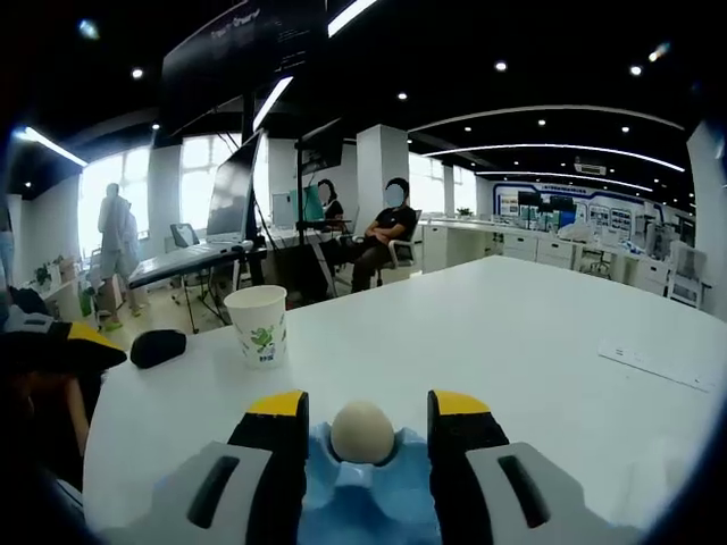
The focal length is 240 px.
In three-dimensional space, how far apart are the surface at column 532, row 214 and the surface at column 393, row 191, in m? Roughly 4.52 metres.
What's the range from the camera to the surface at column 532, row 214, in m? Roughly 4.65 metres.
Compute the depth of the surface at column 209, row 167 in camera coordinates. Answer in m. Roughly 3.39 metres.
